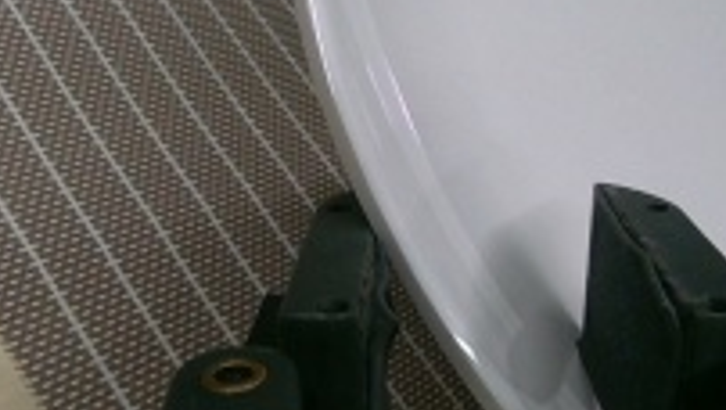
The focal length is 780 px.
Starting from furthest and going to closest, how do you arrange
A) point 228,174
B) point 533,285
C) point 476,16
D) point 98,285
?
point 228,174
point 98,285
point 476,16
point 533,285

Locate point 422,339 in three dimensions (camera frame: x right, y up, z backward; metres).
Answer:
(0.015, -0.032, -0.186)

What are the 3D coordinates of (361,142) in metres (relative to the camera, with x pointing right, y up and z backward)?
(0.000, 0.007, -0.090)

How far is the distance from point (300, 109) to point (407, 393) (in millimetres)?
83

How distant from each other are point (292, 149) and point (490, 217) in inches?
4.10

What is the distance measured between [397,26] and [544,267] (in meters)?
0.041

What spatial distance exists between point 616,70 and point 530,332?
84 mm

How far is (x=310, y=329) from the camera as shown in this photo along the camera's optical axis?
7.3 centimetres

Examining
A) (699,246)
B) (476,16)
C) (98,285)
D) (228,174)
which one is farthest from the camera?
(228,174)

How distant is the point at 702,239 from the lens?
81mm

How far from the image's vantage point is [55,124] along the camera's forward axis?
0.178m

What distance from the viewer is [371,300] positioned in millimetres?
82

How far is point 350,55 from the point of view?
0.313ft

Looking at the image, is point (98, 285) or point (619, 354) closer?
point (619, 354)

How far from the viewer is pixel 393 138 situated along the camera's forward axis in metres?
0.097

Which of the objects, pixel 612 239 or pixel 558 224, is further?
pixel 558 224

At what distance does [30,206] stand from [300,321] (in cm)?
11.0

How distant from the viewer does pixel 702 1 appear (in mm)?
183

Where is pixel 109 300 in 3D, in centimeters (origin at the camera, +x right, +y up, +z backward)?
(-5.0, -1.9, -15.9)

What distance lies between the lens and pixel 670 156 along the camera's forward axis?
15.9 centimetres

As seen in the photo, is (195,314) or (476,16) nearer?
(476,16)

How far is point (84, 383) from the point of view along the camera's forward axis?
0.148 m

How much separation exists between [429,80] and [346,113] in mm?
27
